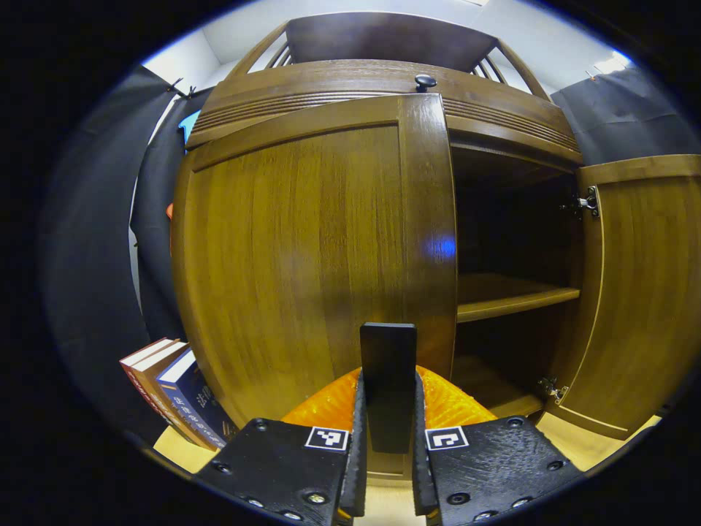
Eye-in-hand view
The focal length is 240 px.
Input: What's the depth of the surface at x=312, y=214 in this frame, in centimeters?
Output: The surface at x=312, y=214 sits about 17.7cm away.
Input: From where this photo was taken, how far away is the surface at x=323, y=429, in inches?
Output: Approximately 2.7in.
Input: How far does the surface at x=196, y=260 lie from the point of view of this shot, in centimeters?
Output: Estimated at 21.4cm.
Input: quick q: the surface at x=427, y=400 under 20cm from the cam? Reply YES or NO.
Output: YES
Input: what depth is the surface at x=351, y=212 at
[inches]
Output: Looks like 6.6in.
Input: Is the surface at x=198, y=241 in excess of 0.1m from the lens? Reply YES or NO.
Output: YES
